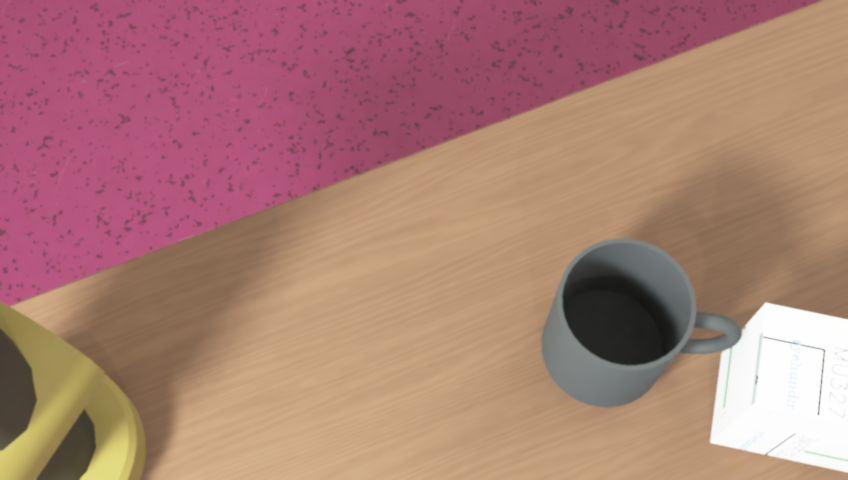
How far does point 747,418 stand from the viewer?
2.243 feet

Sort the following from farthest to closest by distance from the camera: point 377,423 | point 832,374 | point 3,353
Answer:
point 377,423 > point 832,374 > point 3,353

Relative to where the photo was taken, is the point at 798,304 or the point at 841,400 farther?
the point at 798,304

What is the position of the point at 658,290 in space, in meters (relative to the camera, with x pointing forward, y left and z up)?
(0.742, -0.150, -0.032)

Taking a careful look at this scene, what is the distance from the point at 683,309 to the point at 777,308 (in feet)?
0.191

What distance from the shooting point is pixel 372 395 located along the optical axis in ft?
2.498

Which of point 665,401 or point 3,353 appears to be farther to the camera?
point 665,401

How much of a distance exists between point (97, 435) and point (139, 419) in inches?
1.39

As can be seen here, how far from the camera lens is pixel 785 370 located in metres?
0.662

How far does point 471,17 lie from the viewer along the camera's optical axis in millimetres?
1820

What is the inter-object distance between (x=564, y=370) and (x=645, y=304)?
8.4 centimetres

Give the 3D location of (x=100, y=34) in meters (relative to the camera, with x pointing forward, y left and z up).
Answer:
(1.802, 0.502, 0.319)

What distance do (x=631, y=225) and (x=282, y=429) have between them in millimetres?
277

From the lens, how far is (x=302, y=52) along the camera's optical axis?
5.885 ft

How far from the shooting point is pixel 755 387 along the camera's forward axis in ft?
2.166

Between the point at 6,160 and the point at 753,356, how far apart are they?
52.48 inches

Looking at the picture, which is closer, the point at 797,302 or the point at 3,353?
the point at 3,353

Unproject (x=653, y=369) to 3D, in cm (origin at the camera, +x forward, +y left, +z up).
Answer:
(68.3, -13.5, -7.6)

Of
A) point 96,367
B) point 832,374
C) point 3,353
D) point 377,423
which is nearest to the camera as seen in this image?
point 3,353

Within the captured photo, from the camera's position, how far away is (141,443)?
0.732 m

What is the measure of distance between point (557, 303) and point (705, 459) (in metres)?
0.157

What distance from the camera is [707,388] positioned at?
0.765 metres

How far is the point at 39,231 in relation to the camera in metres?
1.679
